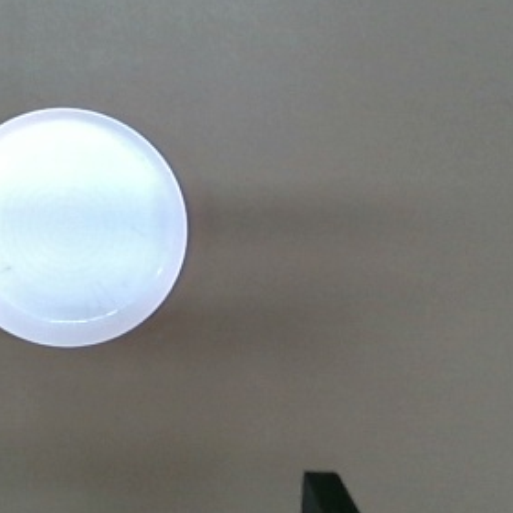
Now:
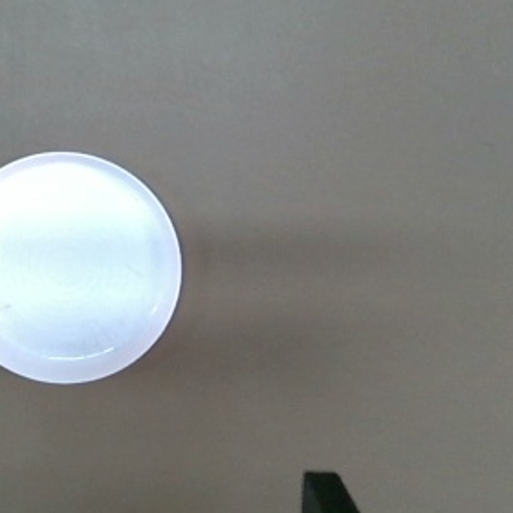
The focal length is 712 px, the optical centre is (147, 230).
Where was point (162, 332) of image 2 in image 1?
[166, 296]
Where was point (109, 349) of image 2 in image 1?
[112, 312]
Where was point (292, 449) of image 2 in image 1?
[296, 418]
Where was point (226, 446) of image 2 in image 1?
[231, 411]
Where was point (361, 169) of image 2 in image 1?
[375, 128]
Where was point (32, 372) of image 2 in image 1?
[33, 335]
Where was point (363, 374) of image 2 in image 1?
[372, 340]
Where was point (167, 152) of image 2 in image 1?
[173, 110]
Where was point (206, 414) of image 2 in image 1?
[210, 379]
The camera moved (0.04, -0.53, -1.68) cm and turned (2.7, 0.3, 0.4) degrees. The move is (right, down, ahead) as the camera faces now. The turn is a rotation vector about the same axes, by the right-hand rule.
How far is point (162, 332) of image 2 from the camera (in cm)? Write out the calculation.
In image 1: (166, 296)
Lens distortion: small
Without the rotation = (166, 296) rotated by (-2.7, -0.3, -0.4) degrees = (163, 330)
Shift in y = 330 - 332 = -2 px, too small to triangulate
Estimated depth ≈ 56.8 cm
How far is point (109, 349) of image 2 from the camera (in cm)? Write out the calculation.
In image 1: (112, 312)
Lens distortion: small
Without the rotation = (112, 312) rotated by (-2.7, -0.3, -0.4) degrees = (109, 346)
Shift in y = 346 - 349 = -3 px, too small to triangulate
Estimated depth ≈ 57.8 cm
